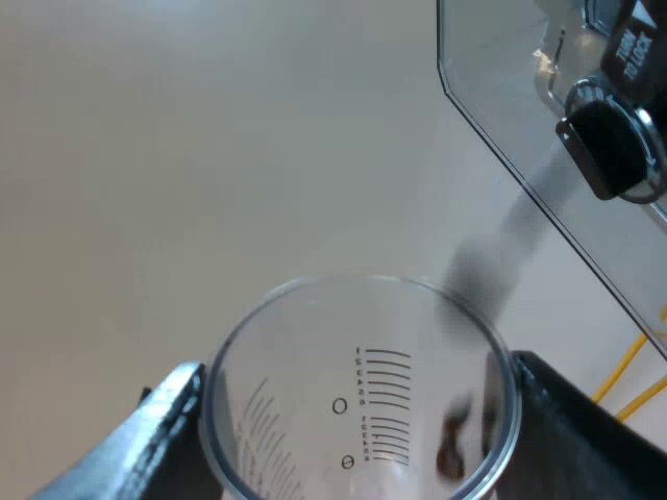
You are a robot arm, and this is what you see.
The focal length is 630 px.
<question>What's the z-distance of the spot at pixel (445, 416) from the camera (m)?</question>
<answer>0.141 m or so.</answer>
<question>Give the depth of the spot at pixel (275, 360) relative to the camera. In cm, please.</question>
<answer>Maybe 13.3 cm.</answer>
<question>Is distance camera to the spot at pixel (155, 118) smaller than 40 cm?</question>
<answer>No.</answer>
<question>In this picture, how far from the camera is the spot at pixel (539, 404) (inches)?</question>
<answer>Roughly 3.8 in.</answer>
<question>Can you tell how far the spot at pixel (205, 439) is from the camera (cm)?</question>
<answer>Close to 9.7 cm.</answer>
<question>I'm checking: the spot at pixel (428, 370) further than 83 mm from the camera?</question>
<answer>Yes.</answer>
